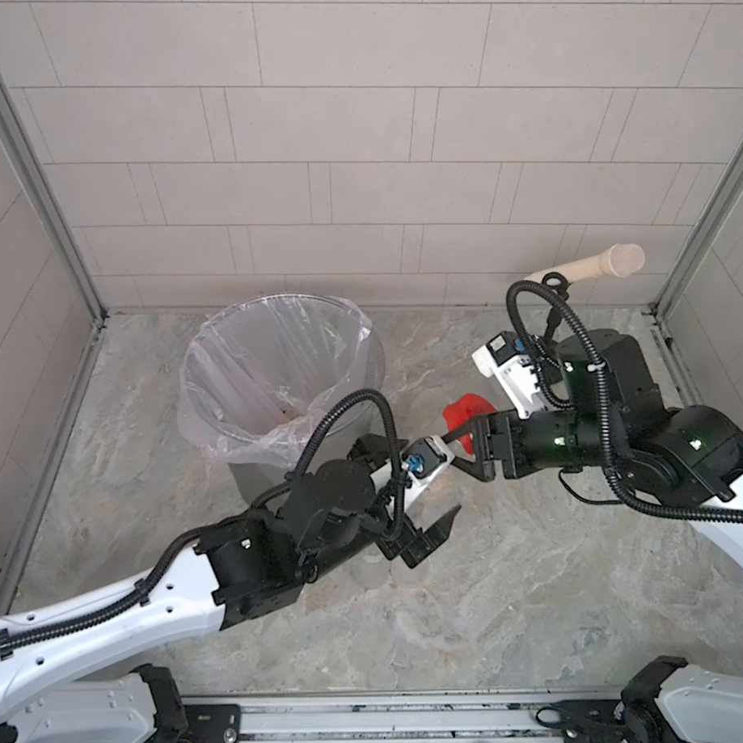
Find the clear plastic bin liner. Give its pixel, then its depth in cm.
(251, 370), 88.9 cm
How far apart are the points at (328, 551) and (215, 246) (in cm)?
74.9
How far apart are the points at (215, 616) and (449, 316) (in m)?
0.849
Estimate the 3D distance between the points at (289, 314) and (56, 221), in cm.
50.7
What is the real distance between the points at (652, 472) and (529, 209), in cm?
72.3
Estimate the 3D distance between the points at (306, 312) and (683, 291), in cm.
80.6
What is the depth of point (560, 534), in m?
0.923
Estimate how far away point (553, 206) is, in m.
1.087
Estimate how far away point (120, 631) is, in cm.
45.1
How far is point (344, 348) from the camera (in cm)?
87.5
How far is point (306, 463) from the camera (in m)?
0.510
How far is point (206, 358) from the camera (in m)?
0.804
